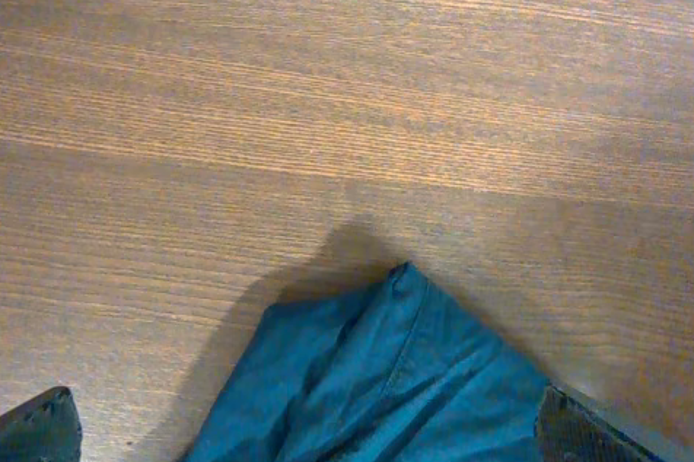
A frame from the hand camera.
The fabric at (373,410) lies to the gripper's right.
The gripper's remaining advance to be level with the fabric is 5.8 in.
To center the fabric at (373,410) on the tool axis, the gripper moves 1.5 in right and 5.9 in down.
